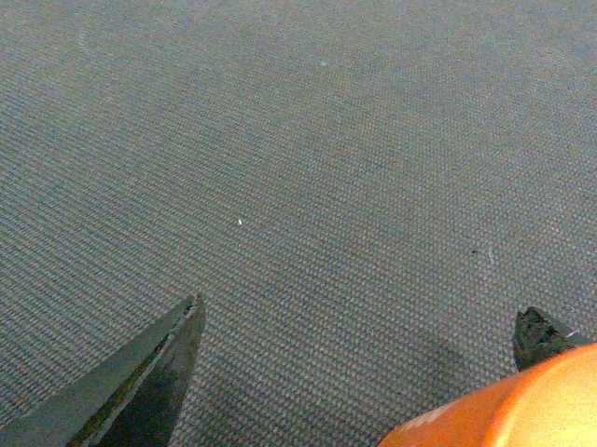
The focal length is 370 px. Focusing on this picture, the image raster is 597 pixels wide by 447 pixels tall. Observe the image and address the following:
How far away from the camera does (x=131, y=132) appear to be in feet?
0.587

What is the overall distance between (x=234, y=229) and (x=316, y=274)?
0.038 meters

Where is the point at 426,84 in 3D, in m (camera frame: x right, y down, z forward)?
(0.068, -0.081, 0.204)

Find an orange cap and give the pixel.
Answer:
(508, 410)

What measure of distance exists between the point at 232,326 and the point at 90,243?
0.068 meters

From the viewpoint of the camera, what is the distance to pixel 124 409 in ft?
0.205

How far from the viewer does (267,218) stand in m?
0.152

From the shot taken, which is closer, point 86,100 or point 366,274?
point 366,274

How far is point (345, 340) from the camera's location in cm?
12.5

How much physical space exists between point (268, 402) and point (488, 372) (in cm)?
7.1

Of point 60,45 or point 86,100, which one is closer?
point 86,100

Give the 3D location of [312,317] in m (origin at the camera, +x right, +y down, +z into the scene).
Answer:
(0.003, 0.030, 0.129)

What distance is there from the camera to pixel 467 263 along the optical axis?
0.464ft

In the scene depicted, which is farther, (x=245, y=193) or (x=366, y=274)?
(x=245, y=193)

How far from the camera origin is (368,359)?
0.397ft

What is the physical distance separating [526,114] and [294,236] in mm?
143

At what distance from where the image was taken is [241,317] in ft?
0.423

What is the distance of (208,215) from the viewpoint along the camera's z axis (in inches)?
6.00
